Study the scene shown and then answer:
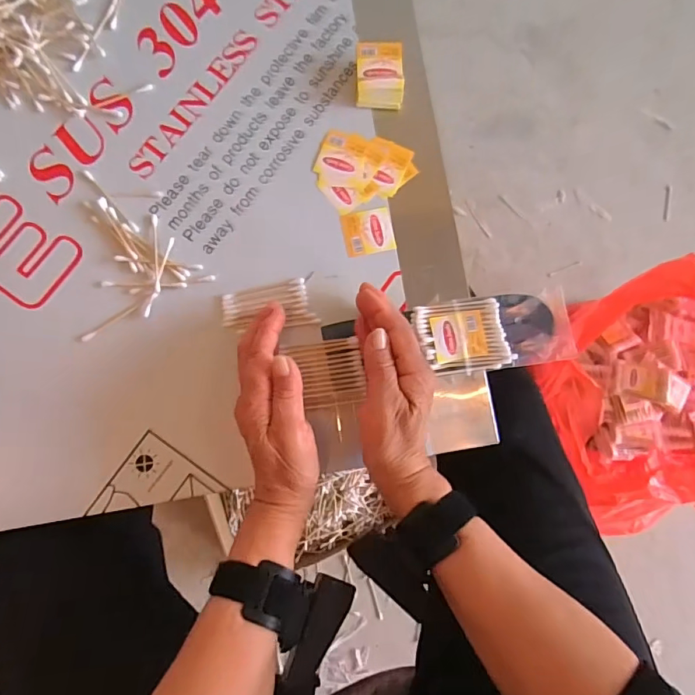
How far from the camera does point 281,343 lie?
39.4 cm

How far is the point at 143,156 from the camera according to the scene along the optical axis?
414 mm

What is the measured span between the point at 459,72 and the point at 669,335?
2.013 feet

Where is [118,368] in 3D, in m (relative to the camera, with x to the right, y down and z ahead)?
(-0.191, 0.018, 0.391)

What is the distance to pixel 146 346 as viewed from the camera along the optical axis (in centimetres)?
39.3

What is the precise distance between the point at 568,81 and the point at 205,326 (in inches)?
38.09

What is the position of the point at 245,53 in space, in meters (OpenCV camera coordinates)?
(-0.093, -0.268, 0.428)

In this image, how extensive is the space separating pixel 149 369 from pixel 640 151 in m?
1.002

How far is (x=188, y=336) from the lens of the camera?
0.394 metres

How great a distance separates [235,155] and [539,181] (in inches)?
27.95

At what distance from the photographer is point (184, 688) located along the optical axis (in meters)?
0.257

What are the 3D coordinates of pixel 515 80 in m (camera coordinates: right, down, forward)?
(0.326, -0.517, 0.906)

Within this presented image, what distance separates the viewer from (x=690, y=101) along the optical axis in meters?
0.938

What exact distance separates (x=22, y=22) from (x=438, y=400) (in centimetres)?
48.3

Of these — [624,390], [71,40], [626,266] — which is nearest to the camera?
[71,40]

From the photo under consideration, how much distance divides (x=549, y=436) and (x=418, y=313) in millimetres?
178

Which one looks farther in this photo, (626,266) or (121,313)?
(626,266)

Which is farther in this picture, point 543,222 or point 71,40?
point 543,222

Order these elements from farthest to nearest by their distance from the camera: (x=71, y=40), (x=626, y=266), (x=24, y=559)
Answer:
1. (x=626, y=266)
2. (x=71, y=40)
3. (x=24, y=559)

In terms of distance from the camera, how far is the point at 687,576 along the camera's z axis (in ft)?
2.707

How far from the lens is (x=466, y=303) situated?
1.322 feet

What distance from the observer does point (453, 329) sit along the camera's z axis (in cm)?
39.5

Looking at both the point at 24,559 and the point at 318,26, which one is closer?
the point at 24,559
